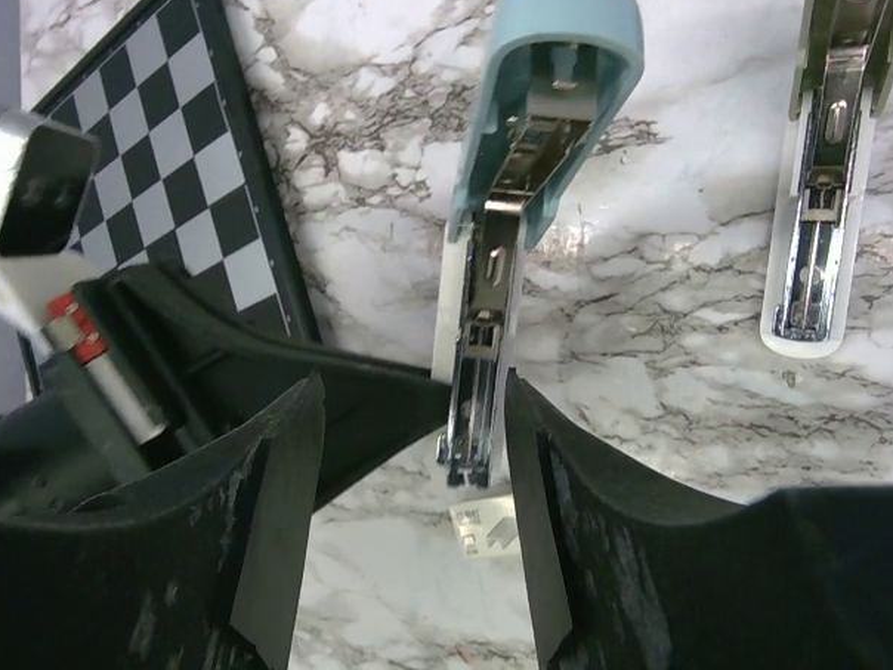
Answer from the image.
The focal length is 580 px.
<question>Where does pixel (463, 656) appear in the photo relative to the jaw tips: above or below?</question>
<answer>In the photo, pixel (463, 656) is below the jaw tips.</answer>
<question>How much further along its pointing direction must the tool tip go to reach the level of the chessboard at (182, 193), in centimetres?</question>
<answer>The chessboard at (182, 193) is 23.4 cm ahead.</answer>
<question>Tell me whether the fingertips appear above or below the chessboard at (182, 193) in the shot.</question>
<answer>In the shot, the fingertips are below the chessboard at (182, 193).</answer>
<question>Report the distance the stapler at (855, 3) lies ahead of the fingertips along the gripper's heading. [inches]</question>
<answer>Around 3.9 in to go.</answer>
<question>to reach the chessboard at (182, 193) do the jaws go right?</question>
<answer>No</answer>
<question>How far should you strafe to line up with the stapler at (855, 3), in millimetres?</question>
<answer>Something like 131 mm right.</answer>
